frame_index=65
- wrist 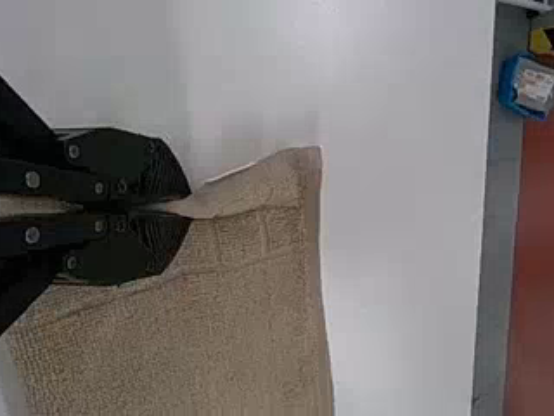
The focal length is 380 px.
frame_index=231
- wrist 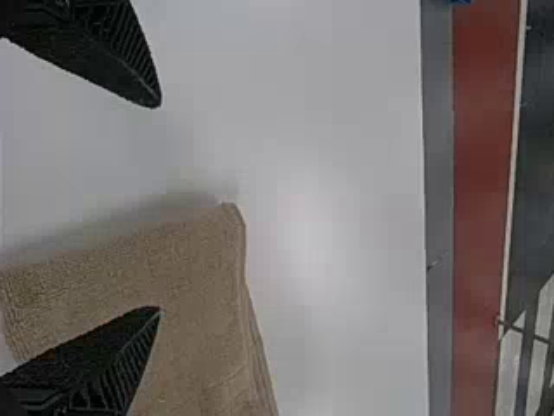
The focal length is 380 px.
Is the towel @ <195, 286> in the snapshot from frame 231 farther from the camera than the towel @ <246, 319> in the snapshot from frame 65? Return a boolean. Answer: True
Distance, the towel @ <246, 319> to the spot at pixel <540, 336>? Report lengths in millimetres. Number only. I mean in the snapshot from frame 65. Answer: 2556
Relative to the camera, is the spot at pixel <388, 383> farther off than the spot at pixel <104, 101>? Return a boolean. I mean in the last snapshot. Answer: True
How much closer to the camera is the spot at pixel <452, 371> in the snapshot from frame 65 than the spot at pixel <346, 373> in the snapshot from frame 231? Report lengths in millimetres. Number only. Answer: 167
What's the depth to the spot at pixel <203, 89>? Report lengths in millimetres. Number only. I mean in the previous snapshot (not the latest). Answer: 203
